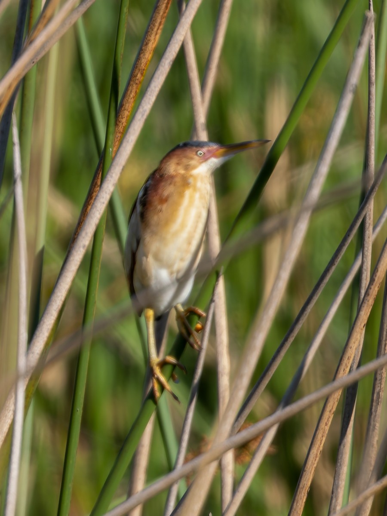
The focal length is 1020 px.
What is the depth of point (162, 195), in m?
0.899
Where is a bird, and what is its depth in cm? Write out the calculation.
Location: (171, 239)
Opposite edges: (155, 400), (191, 142)
Size in the image = sqrt((191 - 155)^2 + (400 - 142)^2) = 260 px
True size ≈ 23.0 cm
Depth = focal length * true size / size in the image = 1020 * 23.0 / 260 = 90.2 cm
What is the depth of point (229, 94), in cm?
112.7
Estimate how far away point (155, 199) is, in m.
0.902
